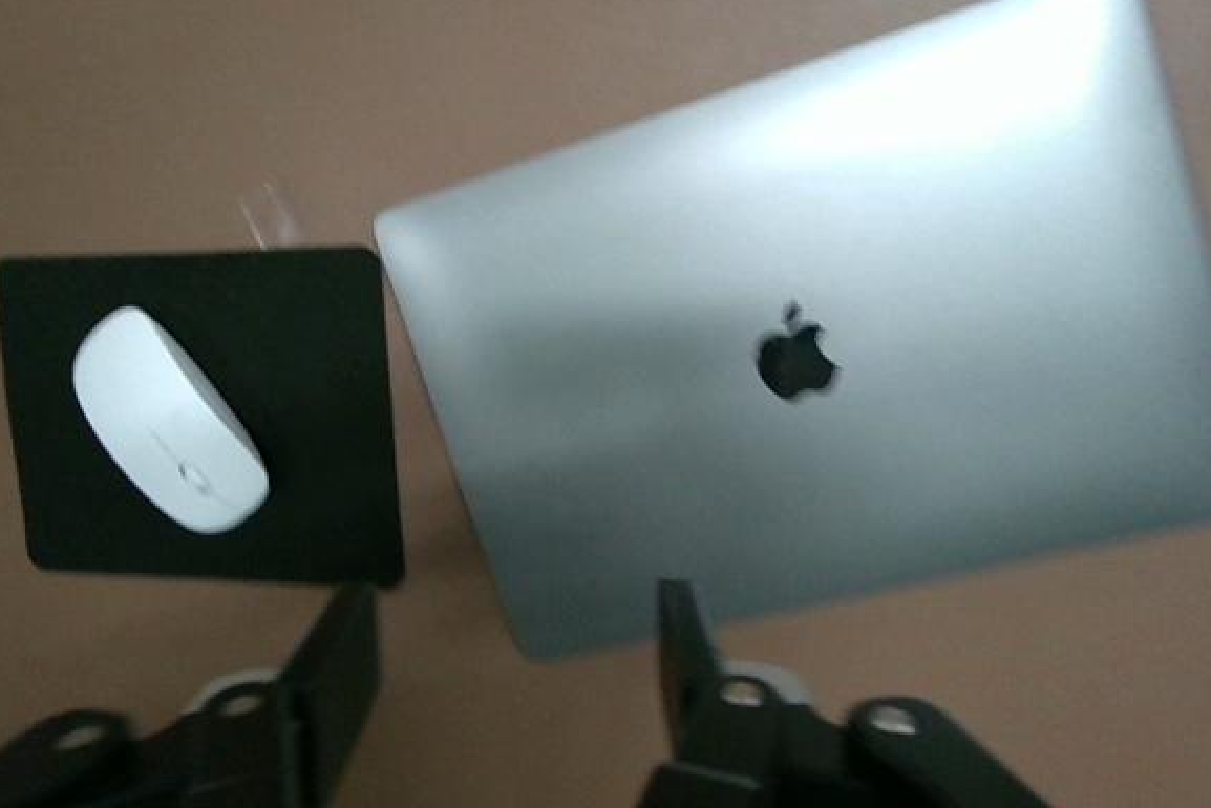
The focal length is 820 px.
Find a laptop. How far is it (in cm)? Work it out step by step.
Position in the image: (815, 326)
Edges: (747, 84), (918, 580)
Size in pixels = √((918 - 747)² + (580 - 84)²) = 525 px
True size ≈ 21.1 cm
Distance = focal length · true size / size in pixels = 820 · 21.1 / 525 = 33.0 cm
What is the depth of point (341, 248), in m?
0.363
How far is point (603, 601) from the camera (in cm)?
35.5
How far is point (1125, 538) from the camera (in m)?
0.316
